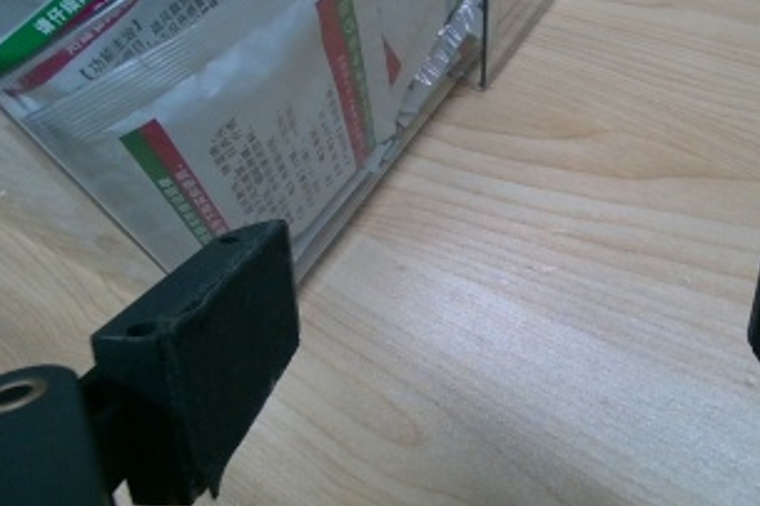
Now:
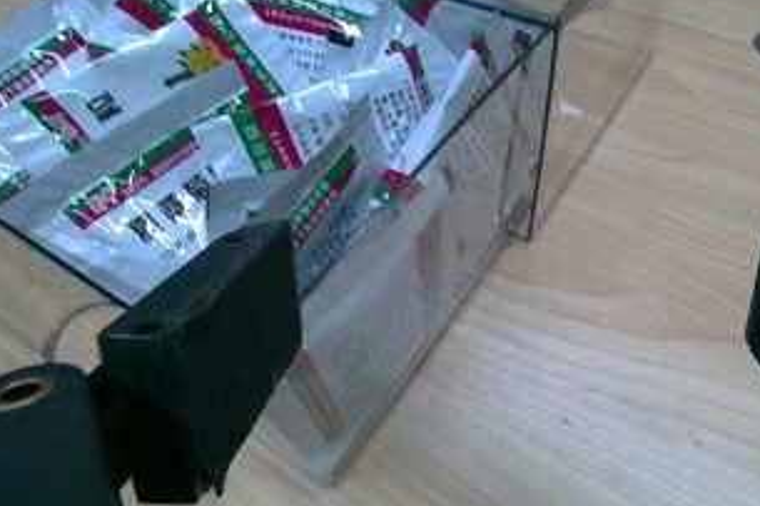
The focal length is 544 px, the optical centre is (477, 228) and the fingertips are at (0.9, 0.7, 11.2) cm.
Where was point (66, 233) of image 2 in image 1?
out of view
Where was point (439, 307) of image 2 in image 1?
[373, 144]
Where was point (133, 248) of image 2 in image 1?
out of view
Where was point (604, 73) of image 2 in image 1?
out of view
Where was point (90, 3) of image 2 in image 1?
out of view
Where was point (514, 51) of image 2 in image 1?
out of view
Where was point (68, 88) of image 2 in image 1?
out of view
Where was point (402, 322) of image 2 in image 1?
[316, 137]
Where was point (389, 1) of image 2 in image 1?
out of view
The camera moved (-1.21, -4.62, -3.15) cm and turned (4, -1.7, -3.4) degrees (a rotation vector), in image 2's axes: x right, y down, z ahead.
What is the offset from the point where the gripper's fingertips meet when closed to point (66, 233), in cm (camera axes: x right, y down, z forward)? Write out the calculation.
In image 1: out of view, so can't triangulate
Depth by eye ≈ 13.8 cm
Right of the camera ≈ -10.6 cm
Down from the camera ≈ 0.1 cm
Offset = (right, down, depth) − fingertips = (-10.6, 0.1, 13.8) − (0.9, 0.7, 11.2) = (-11.5, -0.6, 2.6) cm
Is that point where the fingertips would close? no
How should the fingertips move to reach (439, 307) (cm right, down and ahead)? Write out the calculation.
In image 1: (373, 144)
Lens distortion: small
With the camera's turn undone = (373, 144) rotated by (-4, 1.7, 3.4) degrees = (394, 177)
Shift in y = 177 − 307 = -130 px
Pixels from centre = 177 − 228 = -51 px
Depth = (focal length × move down − pixels from centre × move ahead) / shift = (544 × (-4.62) − (-51) × (-3.15)) / (-130) = (-2513.28 − 160.65) / (-130) = -2673.93 / (-130) = 20.6 cm
Right of the camera = (x − centre x) × depth / focal length = (439 − 477) × 20.6 / 544 = -1.4 cm
Down from the camera = (y − centre y) × depth / focal length = (307 − 228) × 20.6 / 544 = 3.0 cm
Offset = (right, down, depth) − fingertips = (-1.4, 3.0, 20.6) − (0.9, 0.7, 11.2) = (-2.3, 2.3, 9.4) cm
Is that point where the fingertips would close? no
